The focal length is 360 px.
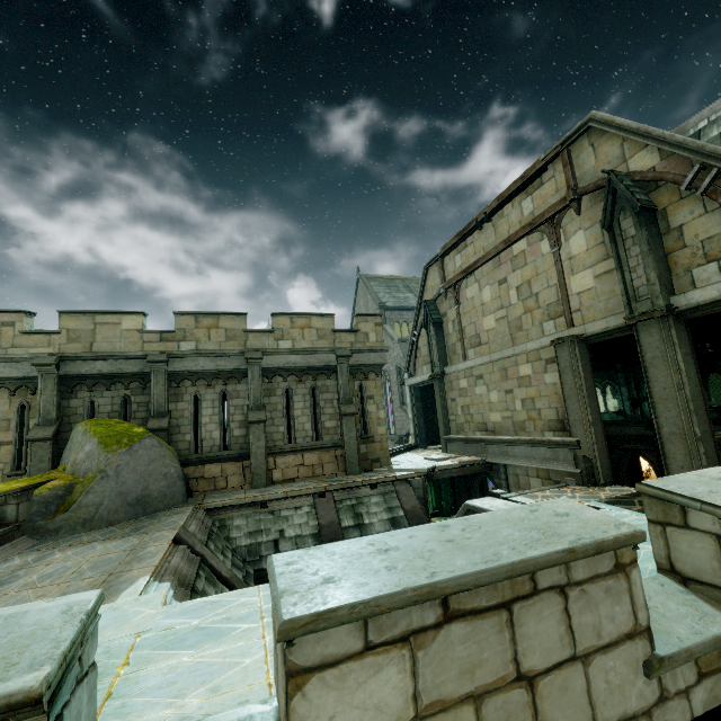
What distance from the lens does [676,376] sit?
8.43 m

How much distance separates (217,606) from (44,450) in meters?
10.4

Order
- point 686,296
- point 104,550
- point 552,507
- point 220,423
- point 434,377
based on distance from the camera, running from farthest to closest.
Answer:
point 434,377 → point 220,423 → point 686,296 → point 104,550 → point 552,507

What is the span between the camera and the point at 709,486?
129 inches

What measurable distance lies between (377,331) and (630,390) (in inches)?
673

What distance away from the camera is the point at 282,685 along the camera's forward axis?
5.97 ft

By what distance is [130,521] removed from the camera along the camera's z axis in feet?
31.8

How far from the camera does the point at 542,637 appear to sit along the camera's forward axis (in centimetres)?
218

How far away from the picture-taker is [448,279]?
17.7 m

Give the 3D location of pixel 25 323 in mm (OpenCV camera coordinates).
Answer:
(-11069, -1209, 11906)

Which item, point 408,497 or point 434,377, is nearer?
point 408,497

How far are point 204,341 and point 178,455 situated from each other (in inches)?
163

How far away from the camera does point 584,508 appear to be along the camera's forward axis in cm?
288

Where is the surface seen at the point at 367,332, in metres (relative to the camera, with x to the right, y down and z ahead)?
(0.32, -1.19, 15.57)

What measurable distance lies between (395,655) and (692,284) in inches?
415

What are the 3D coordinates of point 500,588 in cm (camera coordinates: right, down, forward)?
(84, 136, 215)

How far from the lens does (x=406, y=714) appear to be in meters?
1.86

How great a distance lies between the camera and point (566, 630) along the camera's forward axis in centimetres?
225

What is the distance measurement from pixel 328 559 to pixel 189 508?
1016 cm

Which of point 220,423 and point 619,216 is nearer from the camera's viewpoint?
point 619,216

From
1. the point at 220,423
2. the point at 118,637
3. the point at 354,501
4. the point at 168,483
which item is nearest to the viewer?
the point at 118,637

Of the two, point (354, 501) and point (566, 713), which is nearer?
point (566, 713)

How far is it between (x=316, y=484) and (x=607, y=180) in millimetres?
12512
